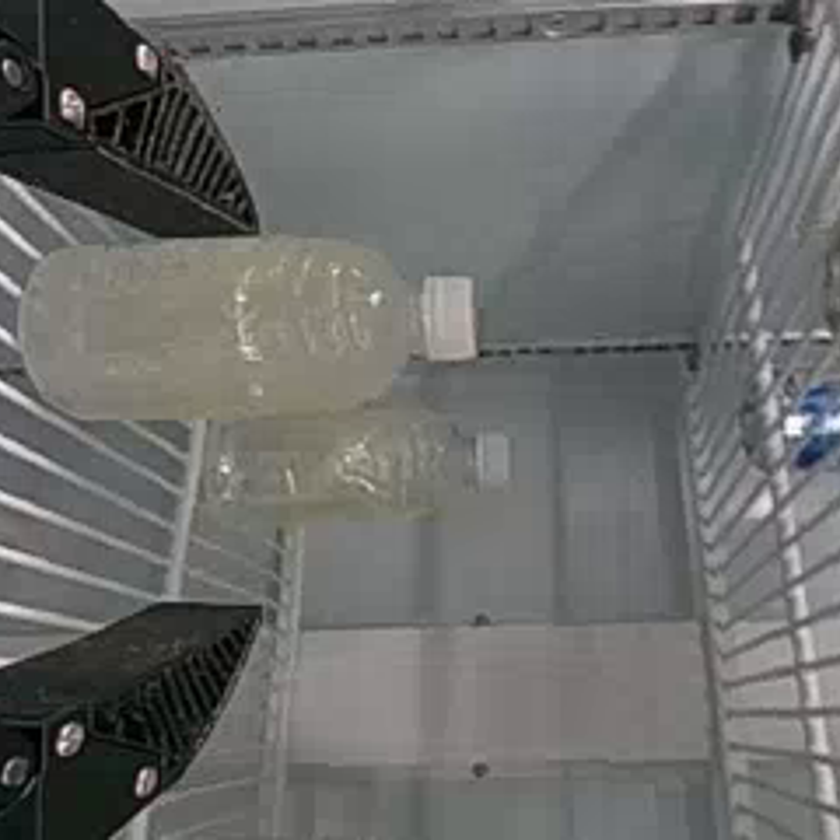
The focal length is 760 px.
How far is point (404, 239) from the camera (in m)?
0.43
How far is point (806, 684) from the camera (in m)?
0.32
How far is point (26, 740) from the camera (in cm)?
10.6
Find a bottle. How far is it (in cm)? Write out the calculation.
Pixel: (183, 327)
Edge pixels: (22, 335), (470, 318)
Span in pixels = sqrt((470 - 22)^2 + (335 - 318)^2) = 448 px
True span ≈ 15.5 cm
Depth = focal length * true span / span in pixels = 760 * 15.5 / 448 = 26.3 cm
